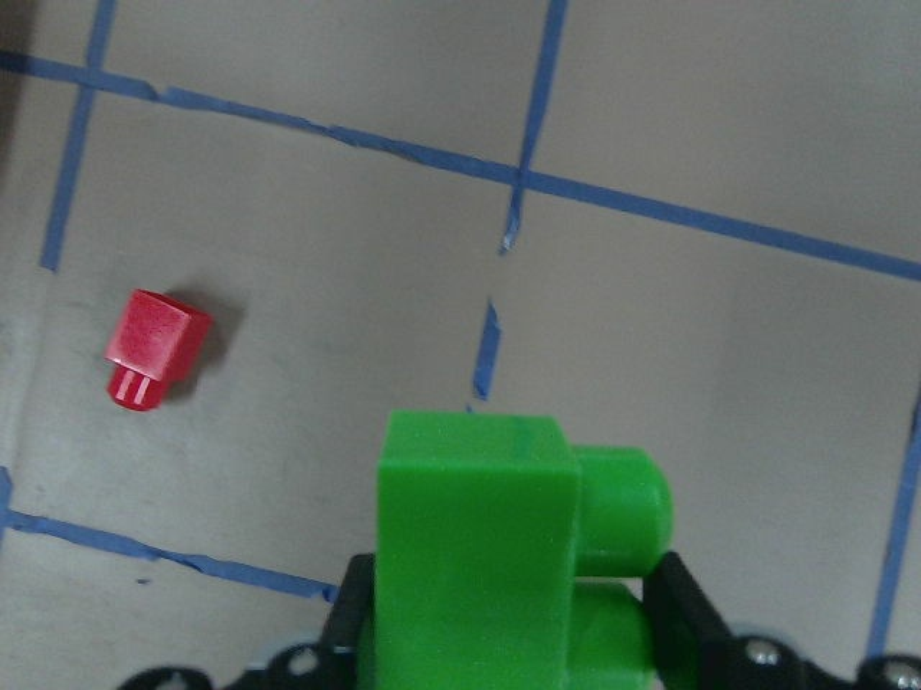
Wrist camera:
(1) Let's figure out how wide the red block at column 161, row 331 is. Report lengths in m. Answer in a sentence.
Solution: Side to side, the width of the red block at column 161, row 331 is about 0.040 metres.
